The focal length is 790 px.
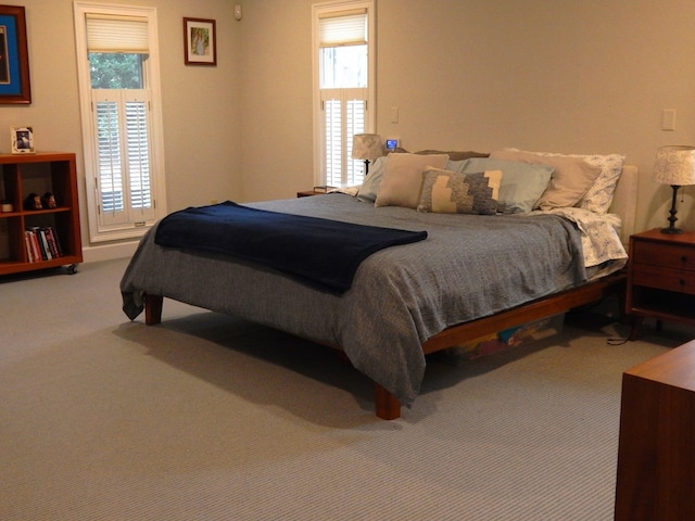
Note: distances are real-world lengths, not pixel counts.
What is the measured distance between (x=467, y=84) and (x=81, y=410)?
339 centimetres

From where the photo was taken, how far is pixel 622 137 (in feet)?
15.3

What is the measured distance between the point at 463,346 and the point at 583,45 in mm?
2139

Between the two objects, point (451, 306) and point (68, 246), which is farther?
point (68, 246)

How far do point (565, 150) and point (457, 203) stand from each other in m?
0.92

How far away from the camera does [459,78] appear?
17.9 ft

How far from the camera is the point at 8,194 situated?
19.2 ft

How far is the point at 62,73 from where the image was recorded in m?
6.07

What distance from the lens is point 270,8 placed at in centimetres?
681

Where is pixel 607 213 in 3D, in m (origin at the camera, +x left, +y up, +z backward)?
(-1.54, 0.28, -4.66)

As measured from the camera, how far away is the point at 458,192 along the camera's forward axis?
4.48 metres

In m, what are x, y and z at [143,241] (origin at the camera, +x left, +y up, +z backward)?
(1.16, 0.11, -4.50)

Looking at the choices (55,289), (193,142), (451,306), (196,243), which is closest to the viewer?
(451,306)

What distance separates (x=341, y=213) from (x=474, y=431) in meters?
1.80

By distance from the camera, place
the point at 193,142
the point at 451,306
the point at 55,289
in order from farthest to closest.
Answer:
1. the point at 193,142
2. the point at 55,289
3. the point at 451,306

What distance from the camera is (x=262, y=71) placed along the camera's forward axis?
7008 mm

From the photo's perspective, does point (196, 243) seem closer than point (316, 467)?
No

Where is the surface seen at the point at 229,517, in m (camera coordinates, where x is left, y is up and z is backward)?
(0.38, -0.82, -2.51)

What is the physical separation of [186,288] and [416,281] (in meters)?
1.47

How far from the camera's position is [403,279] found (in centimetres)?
322

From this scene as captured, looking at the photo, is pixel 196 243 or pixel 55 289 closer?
pixel 196 243

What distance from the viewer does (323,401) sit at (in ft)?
11.4

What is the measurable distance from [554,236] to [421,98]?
2029mm
